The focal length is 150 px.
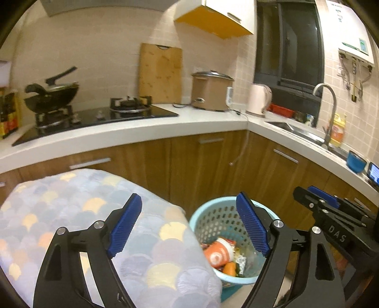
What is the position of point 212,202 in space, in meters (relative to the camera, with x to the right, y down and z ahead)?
(0.067, 0.131, 0.396)

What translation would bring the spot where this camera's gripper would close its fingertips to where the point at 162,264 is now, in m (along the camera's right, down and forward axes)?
(-0.042, 0.138, 0.054)

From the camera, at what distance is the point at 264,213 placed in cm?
8.3

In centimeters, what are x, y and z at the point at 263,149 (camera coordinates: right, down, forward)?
(38.3, -4.2, 68.5)

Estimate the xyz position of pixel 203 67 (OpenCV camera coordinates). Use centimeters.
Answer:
(12.3, -75.4, 106.0)

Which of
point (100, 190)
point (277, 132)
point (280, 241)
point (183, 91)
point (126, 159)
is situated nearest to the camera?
point (280, 241)

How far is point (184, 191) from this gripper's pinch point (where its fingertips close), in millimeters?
589

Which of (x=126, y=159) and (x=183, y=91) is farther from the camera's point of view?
(x=183, y=91)

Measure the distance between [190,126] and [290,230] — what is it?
49.8 cm

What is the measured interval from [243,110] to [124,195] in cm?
116.9

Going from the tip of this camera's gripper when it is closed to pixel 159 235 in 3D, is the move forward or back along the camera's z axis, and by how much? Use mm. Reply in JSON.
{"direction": "forward", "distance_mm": 105}

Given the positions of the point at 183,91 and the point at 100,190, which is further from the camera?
the point at 183,91

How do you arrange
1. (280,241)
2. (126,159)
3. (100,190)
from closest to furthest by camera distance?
(280,241) < (100,190) < (126,159)

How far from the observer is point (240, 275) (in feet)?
1.119

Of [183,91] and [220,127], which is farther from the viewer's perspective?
[183,91]

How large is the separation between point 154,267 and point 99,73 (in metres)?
0.997

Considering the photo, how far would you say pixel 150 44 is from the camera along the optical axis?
750 millimetres

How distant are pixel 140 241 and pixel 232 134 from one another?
2.096 ft

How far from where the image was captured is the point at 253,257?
369 millimetres

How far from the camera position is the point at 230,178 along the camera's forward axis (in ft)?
2.943

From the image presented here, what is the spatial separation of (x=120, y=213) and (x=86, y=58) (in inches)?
39.46

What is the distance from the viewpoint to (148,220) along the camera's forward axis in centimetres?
26.0

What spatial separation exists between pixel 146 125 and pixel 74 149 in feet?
0.789

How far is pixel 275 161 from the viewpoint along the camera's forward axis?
0.638m

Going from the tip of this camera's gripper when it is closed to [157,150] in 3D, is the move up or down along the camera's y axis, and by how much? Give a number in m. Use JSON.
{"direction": "up", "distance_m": 0.056}

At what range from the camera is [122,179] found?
14.13 inches

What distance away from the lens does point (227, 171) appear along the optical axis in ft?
2.752
